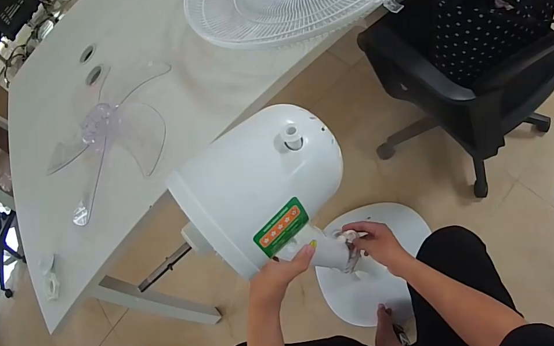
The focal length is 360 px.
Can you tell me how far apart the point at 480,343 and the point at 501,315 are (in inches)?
1.96

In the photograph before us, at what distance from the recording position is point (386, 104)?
136.1 centimetres

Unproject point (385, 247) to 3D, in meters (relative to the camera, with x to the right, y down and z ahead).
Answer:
(0.185, 0.133, 0.595)

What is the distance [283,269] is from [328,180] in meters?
0.16

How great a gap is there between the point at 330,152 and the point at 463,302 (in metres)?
0.31

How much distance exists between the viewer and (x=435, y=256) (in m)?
0.67

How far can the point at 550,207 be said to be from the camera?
0.95 meters

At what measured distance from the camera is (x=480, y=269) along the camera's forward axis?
1.964 ft

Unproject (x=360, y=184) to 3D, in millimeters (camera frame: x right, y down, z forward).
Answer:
(289, 42, 1221)

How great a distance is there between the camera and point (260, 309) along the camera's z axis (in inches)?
16.81

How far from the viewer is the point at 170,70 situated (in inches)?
26.05

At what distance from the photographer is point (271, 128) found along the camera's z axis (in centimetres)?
29.4

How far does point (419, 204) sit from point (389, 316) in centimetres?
39.7

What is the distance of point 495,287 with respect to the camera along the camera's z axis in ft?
1.79

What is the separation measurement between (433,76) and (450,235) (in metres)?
0.34

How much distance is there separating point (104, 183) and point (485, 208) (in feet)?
3.61

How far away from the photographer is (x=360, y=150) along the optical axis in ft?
4.19

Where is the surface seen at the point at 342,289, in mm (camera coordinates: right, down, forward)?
(193, 375, 1090)
